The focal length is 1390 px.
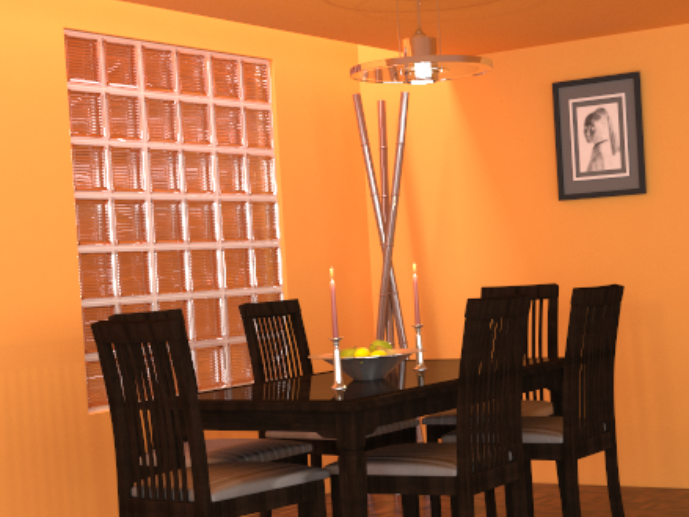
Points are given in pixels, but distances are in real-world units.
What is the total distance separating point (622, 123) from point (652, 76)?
0.21 metres

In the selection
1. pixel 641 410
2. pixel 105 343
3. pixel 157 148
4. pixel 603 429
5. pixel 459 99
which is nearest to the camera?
pixel 105 343

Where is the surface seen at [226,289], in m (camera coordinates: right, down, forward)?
(-0.43, 0.12, 5.14)

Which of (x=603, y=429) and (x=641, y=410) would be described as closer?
(x=603, y=429)

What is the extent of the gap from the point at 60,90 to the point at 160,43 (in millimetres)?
536

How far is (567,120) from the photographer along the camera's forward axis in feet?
17.5

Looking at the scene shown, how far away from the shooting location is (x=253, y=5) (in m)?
4.33

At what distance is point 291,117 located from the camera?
18.1 ft

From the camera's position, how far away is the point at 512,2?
14.7ft

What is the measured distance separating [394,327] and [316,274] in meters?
0.47

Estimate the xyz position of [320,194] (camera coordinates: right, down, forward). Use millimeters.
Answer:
(-93, -259, 5641)

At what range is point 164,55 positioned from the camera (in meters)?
4.95

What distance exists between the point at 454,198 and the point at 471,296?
0.40 metres

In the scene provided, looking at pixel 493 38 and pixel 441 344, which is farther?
pixel 441 344

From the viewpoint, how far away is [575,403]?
3.80 m

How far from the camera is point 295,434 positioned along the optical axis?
170 inches

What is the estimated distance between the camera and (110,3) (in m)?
4.73

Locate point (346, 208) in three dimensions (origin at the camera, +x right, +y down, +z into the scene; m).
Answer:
(0.01, -0.21, 5.78)

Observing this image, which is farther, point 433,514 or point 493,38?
point 493,38

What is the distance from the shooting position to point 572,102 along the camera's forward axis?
5330 millimetres

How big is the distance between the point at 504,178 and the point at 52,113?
1880 mm

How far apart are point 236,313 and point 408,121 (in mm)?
1176

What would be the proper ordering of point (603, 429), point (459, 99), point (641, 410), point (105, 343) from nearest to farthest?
point (105, 343), point (603, 429), point (641, 410), point (459, 99)
